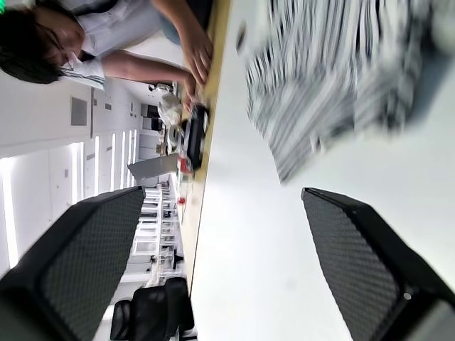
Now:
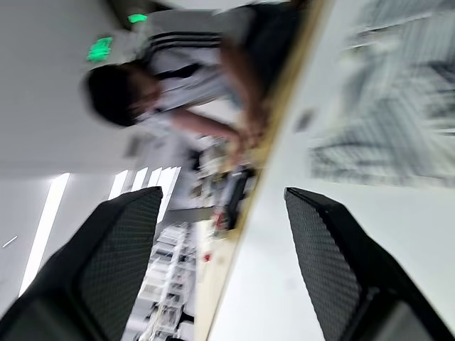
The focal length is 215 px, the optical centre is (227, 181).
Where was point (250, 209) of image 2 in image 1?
[210, 146]
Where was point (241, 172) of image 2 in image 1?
[193, 111]
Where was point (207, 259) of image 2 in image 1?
[182, 203]
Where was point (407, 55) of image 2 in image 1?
out of view
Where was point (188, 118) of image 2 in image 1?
[123, 64]
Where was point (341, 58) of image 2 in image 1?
out of view
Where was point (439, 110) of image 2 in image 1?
out of view
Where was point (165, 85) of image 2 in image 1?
[85, 23]
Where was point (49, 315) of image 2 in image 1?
on the gripper
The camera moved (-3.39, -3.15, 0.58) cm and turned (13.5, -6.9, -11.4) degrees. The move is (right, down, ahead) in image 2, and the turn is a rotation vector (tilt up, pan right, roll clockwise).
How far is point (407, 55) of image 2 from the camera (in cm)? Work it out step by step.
In image 1: out of view, so can't triangulate
Depth ≈ 20.9 cm
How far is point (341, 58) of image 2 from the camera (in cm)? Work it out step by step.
In image 1: out of view, so can't triangulate
Depth ≈ 34.3 cm
